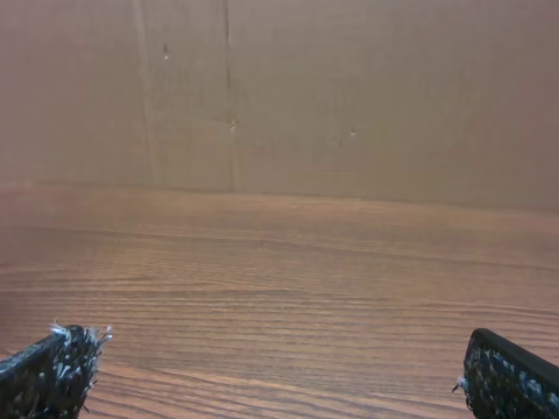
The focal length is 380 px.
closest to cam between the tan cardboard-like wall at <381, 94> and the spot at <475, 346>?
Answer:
spot at <475, 346>
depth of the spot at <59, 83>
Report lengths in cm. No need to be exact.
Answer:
62
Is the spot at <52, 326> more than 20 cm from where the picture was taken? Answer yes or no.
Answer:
yes
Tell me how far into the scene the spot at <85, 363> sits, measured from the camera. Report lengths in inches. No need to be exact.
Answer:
4
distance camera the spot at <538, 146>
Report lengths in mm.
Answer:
555
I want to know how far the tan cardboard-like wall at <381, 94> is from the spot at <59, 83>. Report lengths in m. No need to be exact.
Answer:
0.52
